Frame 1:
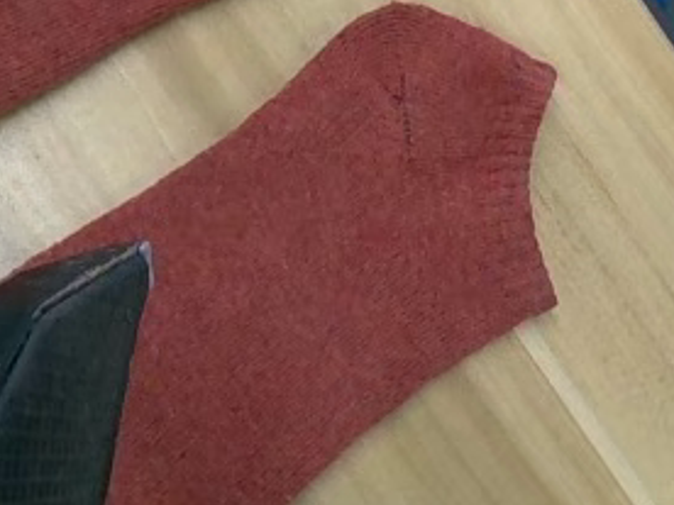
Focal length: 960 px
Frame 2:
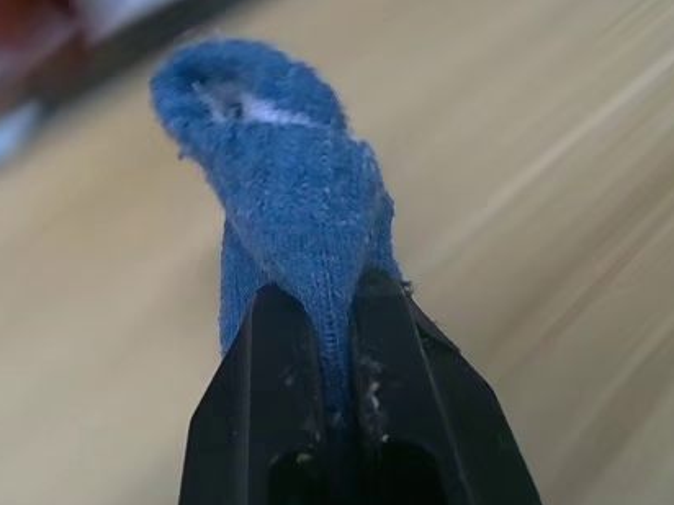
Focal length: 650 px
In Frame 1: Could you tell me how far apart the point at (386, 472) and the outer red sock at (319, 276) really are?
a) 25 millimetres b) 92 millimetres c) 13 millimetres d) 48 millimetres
d)
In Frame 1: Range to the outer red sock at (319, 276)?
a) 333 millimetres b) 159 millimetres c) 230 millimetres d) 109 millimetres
c)
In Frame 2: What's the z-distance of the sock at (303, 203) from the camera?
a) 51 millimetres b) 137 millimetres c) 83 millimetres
c)
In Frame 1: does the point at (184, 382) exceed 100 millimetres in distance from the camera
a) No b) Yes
b)
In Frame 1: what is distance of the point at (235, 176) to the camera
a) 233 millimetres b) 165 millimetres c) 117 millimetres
a)
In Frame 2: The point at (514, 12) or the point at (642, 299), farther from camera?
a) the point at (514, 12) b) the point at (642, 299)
a)
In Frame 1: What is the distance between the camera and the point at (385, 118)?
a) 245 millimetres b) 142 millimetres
a)
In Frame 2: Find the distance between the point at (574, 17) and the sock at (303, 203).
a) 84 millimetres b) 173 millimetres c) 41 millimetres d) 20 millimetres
b)
